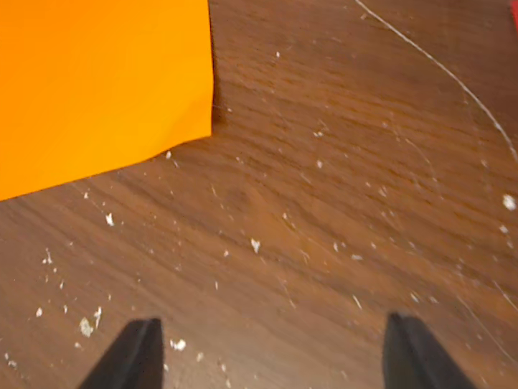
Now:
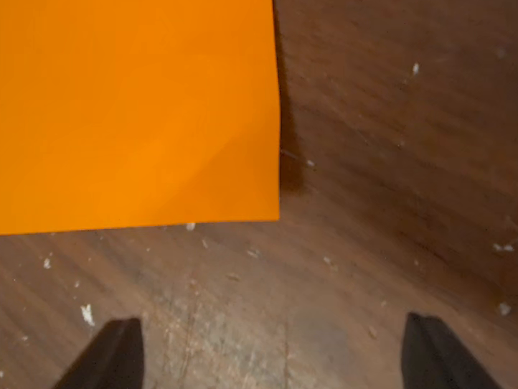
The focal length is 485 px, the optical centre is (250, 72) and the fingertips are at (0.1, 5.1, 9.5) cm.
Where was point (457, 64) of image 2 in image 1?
[295, 49]
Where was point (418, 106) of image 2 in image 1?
[279, 72]
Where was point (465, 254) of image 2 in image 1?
[301, 140]
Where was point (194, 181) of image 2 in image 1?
[169, 130]
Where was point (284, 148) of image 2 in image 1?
[215, 103]
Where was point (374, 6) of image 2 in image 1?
[258, 27]
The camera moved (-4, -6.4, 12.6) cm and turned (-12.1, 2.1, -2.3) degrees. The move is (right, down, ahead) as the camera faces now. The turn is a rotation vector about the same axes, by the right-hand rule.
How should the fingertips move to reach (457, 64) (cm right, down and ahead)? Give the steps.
Same point in image 1: (295, 49)
Lens distortion: small
With the camera's turn undone = (295, 49) rotated by (12.1, -2.1, 2.3) degrees = (281, -54)
Shift in x = 281 − 457 = -176 px
Pixels from centre = 281 − 250 = 31 px
Depth = (focal length × move right − pixels from centre × move ahead) / shift = (485 × (-4) − 31 × 12.6) / (-176) = (-1940 − 390.6) / (-176) = -2330.6 / (-176) = 13.2 cm
Right of the camera = (x − centre x) × depth / focal length = (457 − 250) × 13.2 / 485 = 5.6 cm
Down from the camera = (y − centre y) × depth / focal length = (64 − 72) × 13.2 / 485 = -0.2 cm
Offset = (right, down, depth) − fingertips = (5.6, -0.2, 13.2) − (0.1, 5.1, 9.5) = (5.5, -5.3, 3.7) cm
Between the fingers? no
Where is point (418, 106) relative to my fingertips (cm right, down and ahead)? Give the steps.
Same point in image 1: (279, 72)
Lens distortion: small
With the camera's turn undone = (279, 72) rotated by (12.1, -2.1, 2.3) degrees = (264, -31)
Shift in x = 264 − 418 = -154 px
Pixels from centre = 264 − 250 = 14 px
Depth = (focal length × move right − pixels from centre × move ahead) / shift = (485 × (-4) − 14 × 12.6) / (-154) = (-1940 − 176.4) / (-154) = -2116.4 / (-154) = 13.7 cm
Right of the camera = (x − centre x) × depth / focal length = (418 − 250) × 13.7 / 485 = 4.7 cm
Down from the camera = (y − centre y) × depth / focal length = (106 − 72) × 13.7 / 485 = 1.0 cm
Offset = (right, down, depth) − fingertips = (4.7, 1.0, 13.7) − (0.1, 5.1, 9.5) = (4.6, -4.1, 4.2) cm
Between the fingers? no
